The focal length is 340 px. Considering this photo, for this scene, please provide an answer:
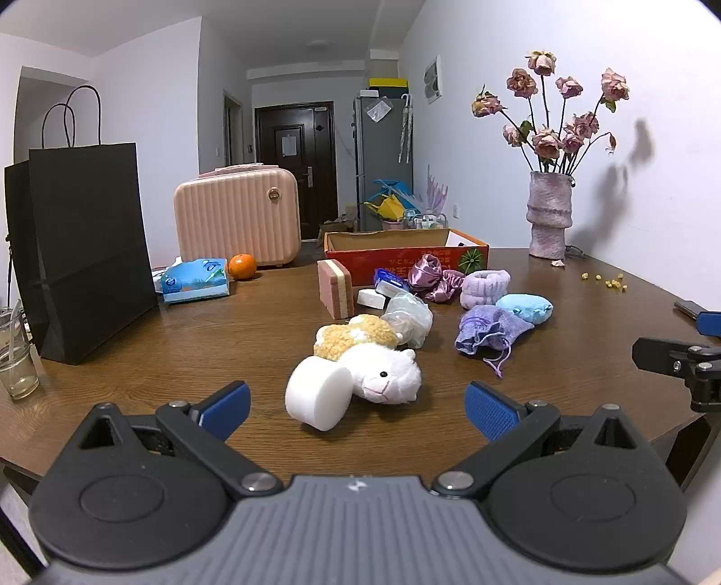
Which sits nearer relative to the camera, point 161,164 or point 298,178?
point 161,164

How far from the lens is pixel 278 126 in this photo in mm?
4448

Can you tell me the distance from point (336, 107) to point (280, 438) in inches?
199.96

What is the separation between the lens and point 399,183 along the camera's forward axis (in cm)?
285.7

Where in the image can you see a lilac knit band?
[485,286]

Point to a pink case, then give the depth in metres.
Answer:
(239,221), 0.738 metres

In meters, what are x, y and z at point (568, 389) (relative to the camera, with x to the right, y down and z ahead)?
(0.226, 0.095, 0.304)

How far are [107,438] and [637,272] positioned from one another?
3.393 ft

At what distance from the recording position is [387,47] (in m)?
3.09

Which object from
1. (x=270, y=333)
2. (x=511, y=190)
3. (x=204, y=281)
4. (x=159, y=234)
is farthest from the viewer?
(x=159, y=234)

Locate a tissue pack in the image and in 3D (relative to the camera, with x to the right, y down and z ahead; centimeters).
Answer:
(194,279), at (-31.2, -4.1, 58.6)

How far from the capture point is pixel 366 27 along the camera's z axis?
279.5 cm

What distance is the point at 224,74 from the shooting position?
293.4 centimetres

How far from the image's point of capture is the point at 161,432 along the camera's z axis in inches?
3.19

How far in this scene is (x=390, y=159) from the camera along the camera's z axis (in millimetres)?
3135

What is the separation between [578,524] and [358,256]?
59.7 cm

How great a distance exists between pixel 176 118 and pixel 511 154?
2.71 metres

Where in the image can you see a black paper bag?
[86,252]

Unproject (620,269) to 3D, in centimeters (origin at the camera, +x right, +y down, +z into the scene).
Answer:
(73.1, -9.0, 73.1)

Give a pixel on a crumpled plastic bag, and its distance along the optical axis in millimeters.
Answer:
(408, 317), 390 millimeters

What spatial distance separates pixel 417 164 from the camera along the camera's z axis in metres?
3.00

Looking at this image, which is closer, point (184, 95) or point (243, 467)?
point (243, 467)

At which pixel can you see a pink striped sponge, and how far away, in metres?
(336,288), 0.489 metres
